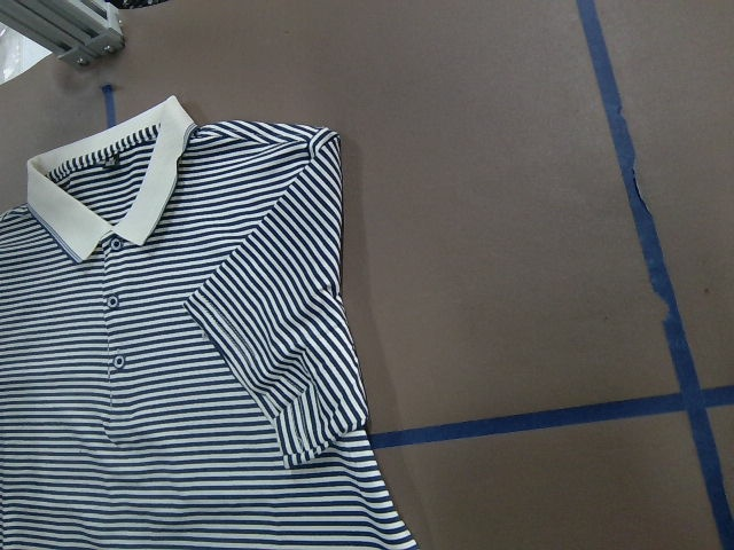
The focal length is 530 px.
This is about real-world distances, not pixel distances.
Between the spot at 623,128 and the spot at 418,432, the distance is 230 mm.
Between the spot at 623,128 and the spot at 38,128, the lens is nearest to the spot at 623,128.
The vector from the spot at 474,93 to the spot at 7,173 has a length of 457 mm.
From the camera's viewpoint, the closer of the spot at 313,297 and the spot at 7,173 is the spot at 313,297.
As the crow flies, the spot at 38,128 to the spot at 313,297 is 358 mm.
